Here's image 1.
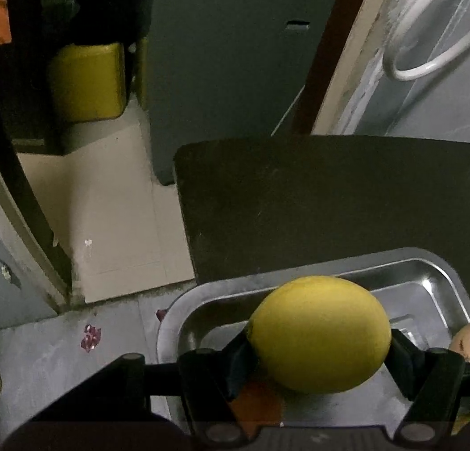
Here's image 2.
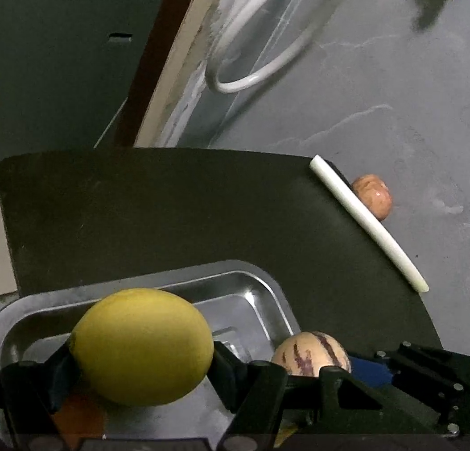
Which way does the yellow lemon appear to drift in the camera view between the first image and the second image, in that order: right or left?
left
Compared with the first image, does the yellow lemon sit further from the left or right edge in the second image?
right
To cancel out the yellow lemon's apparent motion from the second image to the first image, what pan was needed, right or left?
right
